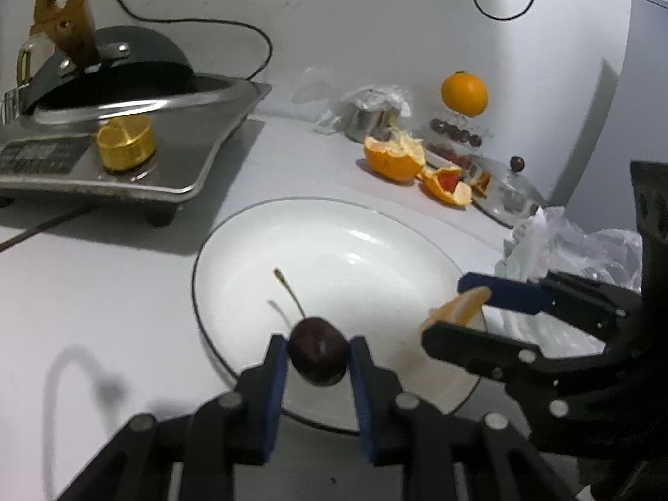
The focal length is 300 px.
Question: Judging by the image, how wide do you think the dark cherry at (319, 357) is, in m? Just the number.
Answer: 0.028

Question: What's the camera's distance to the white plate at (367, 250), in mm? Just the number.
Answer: 234

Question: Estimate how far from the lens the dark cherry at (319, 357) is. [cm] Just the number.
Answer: 10.8

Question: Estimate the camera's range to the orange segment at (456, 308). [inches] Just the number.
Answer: 5.6

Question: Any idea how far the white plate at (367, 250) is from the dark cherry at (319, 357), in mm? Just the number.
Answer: 141

